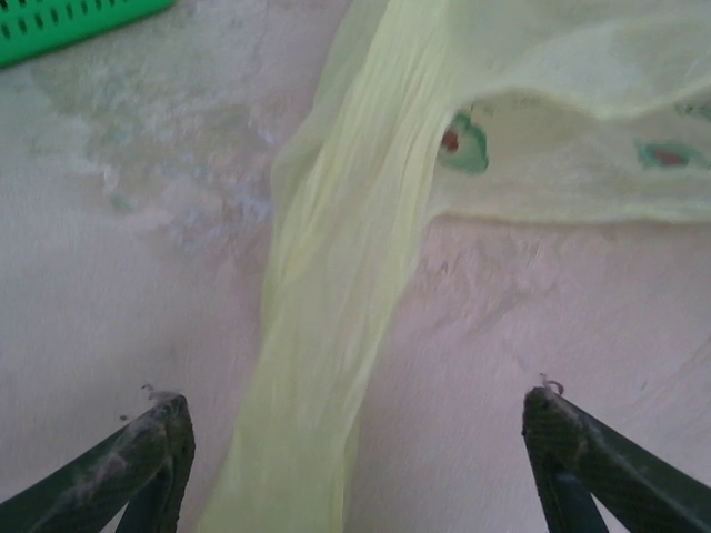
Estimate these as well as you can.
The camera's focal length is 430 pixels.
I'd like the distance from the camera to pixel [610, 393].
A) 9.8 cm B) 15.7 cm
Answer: B
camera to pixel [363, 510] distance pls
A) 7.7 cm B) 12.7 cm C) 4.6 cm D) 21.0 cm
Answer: B
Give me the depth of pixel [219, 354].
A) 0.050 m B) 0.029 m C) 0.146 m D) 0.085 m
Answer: C
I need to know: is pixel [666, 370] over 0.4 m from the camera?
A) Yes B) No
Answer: B
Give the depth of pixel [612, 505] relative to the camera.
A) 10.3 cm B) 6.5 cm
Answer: B
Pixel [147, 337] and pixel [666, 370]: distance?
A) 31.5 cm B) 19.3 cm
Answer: B
